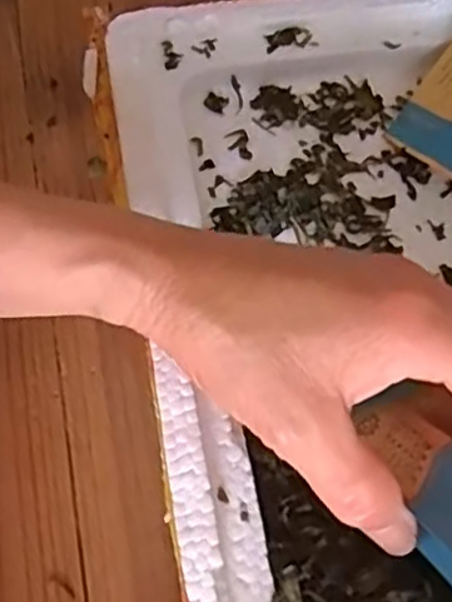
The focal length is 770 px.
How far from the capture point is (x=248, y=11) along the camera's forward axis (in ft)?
1.14

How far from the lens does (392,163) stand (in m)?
0.36

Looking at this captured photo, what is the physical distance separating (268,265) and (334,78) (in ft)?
0.54

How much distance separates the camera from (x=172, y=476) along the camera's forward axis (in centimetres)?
27.9

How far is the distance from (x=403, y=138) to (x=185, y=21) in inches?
4.58

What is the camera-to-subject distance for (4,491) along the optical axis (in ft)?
1.06

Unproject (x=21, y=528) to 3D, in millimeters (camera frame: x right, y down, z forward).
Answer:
(-82, 90, 318)

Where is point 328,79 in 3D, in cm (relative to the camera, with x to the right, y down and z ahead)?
(5.1, -10.8, 37.0)

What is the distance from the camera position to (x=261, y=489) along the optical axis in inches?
11.60

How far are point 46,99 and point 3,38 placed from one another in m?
0.05

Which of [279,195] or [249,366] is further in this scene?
[279,195]

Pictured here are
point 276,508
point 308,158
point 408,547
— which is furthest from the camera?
point 308,158

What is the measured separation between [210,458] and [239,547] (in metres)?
0.03

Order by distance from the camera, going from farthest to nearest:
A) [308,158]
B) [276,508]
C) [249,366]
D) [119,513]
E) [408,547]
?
[308,158] > [119,513] > [276,508] > [408,547] > [249,366]

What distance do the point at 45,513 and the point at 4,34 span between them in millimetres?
243

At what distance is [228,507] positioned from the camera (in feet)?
0.94

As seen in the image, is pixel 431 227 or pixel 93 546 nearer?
pixel 93 546

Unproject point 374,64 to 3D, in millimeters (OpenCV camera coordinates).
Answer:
(73, -115, 366)

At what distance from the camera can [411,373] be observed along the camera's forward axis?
0.23 meters

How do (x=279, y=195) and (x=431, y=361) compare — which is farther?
(x=279, y=195)

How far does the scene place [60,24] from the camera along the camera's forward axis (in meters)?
0.40

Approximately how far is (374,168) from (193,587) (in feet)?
0.65

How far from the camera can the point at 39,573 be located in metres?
0.31
